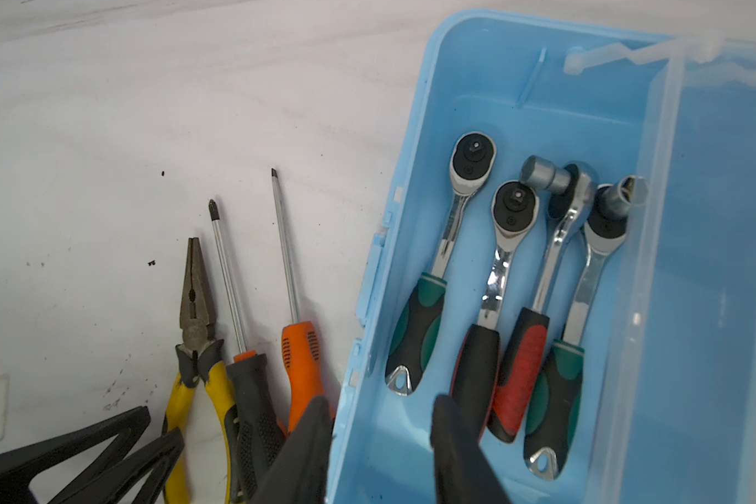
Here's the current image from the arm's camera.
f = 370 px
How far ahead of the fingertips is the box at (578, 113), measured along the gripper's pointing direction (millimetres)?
170 millimetres
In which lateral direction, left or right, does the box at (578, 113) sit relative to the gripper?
right
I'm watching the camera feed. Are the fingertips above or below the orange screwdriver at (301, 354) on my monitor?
below
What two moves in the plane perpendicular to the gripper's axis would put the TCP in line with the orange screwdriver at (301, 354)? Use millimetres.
left 44 millimetres; down 86 millimetres
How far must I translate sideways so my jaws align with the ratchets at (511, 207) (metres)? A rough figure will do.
right 0.08 metres
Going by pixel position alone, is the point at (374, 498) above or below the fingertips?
below
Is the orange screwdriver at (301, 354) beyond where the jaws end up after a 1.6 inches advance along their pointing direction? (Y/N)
Y
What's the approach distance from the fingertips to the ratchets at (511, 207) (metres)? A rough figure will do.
0.13 metres
